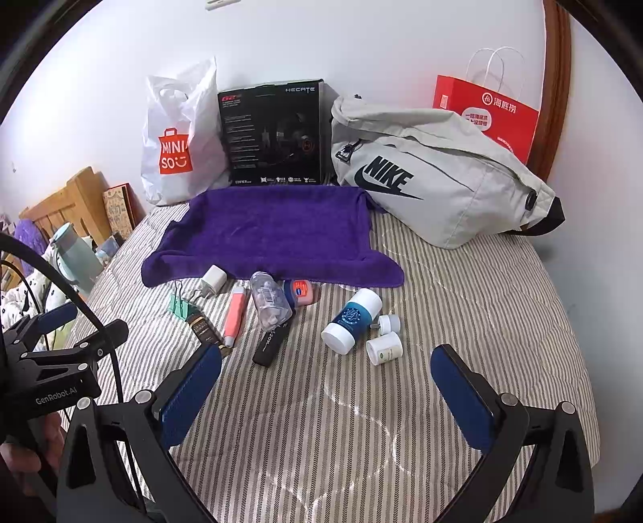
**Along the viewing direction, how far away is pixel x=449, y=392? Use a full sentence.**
The distance between the lens and pixel x=449, y=392 is 3.3 inches.

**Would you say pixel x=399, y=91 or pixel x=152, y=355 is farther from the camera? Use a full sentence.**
Of pixel x=399, y=91 and pixel x=152, y=355, the one farther from the camera is pixel x=399, y=91.

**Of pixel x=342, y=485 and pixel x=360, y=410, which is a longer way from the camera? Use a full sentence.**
Of the pair pixel x=342, y=485 and pixel x=360, y=410, the one farther out is pixel x=360, y=410.

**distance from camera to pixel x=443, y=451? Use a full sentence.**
From the look of it, pixel x=443, y=451 is 7.1 inches from the camera.

